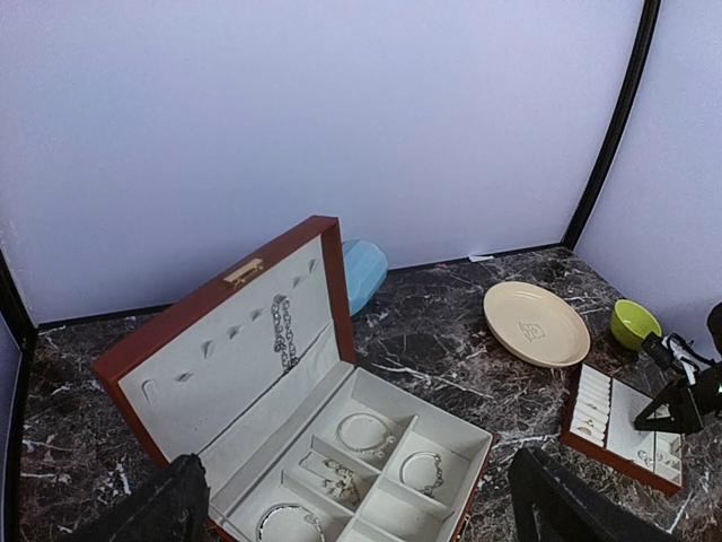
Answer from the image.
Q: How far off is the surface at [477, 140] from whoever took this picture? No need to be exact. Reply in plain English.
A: The camera sees the surface at [477, 140] at a depth of 24 inches.
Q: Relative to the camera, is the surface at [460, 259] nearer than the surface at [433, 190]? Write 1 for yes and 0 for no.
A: 0
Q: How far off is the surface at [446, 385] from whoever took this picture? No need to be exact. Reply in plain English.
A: In this image, the depth of the surface at [446, 385] is roughly 19 inches.
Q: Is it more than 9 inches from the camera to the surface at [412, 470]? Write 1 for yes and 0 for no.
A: 1
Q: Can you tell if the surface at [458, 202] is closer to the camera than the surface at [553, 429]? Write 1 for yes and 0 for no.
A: 0
